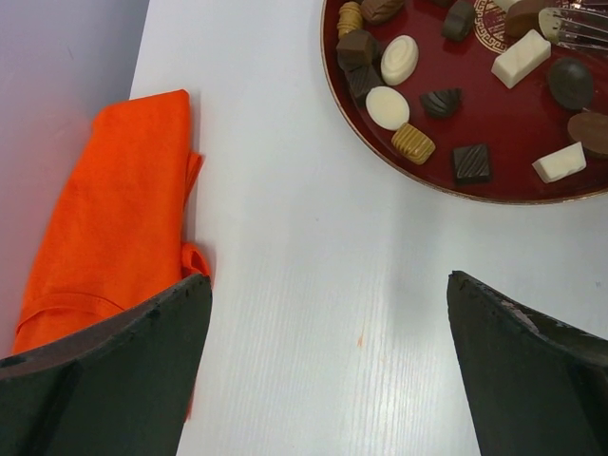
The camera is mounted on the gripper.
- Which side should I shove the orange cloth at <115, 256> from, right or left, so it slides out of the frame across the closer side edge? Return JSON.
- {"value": "right"}
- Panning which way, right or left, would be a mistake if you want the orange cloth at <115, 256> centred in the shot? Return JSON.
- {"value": "right"}
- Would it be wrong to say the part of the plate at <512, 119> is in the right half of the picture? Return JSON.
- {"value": "no"}
